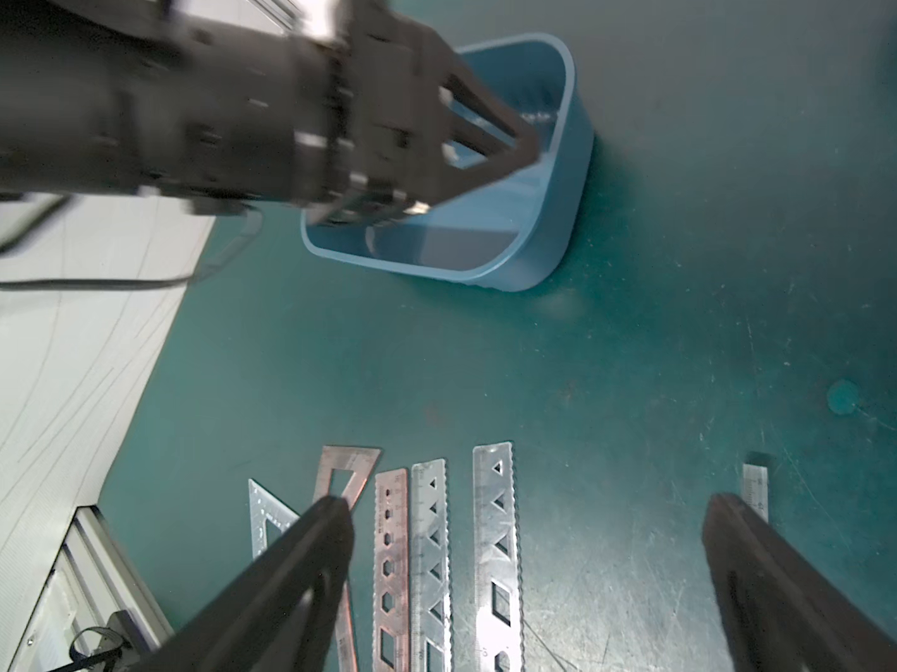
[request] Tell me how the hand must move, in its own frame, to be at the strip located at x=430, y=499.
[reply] 59 millimeters to the left, 169 millimeters down, 140 millimeters forward
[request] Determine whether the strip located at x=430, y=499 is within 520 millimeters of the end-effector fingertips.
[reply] Yes
